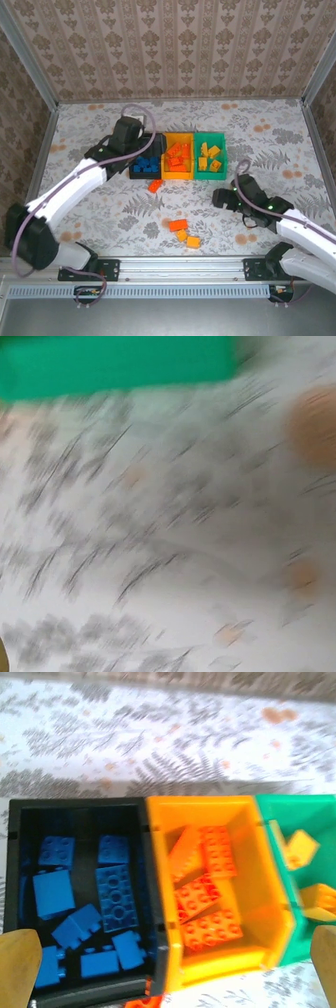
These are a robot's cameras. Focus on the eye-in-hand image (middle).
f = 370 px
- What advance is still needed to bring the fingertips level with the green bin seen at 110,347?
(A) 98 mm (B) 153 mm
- A
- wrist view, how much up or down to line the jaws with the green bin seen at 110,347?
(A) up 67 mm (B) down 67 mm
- A
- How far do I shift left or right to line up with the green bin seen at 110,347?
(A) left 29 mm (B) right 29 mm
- A
